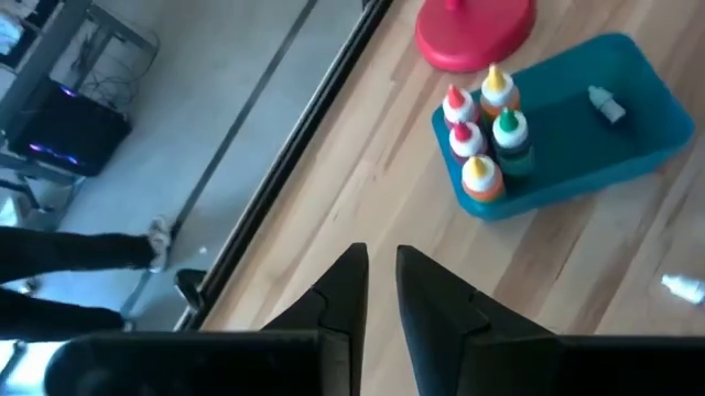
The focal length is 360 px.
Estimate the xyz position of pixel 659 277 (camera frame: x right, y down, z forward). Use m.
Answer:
(0.263, 0.066, 0.304)

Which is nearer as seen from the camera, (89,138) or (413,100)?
(413,100)

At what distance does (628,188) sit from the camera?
33.4cm

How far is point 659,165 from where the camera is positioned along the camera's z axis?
328 millimetres

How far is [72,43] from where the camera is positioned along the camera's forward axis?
256.3 centimetres

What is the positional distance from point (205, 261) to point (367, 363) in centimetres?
158.7

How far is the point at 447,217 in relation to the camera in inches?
15.98

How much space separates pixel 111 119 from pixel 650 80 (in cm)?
293.8

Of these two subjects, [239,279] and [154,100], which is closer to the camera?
[239,279]

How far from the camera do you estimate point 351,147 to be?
0.498 meters

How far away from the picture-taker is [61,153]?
7.691ft

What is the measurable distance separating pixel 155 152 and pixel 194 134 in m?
0.357

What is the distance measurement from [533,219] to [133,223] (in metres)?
2.378

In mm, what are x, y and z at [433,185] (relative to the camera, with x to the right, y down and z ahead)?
(94, -18, 426)

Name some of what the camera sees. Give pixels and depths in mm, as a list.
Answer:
- small pale bottle (605, 103): 352 mm

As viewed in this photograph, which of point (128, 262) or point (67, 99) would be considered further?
point (67, 99)

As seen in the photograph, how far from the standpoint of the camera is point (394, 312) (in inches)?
15.71

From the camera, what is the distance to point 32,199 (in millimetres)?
2662
